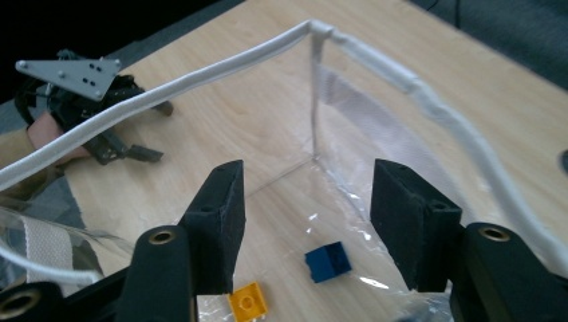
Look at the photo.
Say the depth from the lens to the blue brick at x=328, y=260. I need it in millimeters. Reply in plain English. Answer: The blue brick at x=328, y=260 lies at roughly 286 millimeters from the camera.
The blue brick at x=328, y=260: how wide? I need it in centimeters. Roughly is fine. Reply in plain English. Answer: The width of the blue brick at x=328, y=260 is 4 centimeters.
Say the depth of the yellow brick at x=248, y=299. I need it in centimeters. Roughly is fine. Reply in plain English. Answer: From the viewpoint of this photo, the yellow brick at x=248, y=299 is 29 centimeters away.
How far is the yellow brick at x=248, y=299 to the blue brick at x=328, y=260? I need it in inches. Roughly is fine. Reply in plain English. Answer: Straight-line distance, the yellow brick at x=248, y=299 to the blue brick at x=328, y=260: 3 inches.
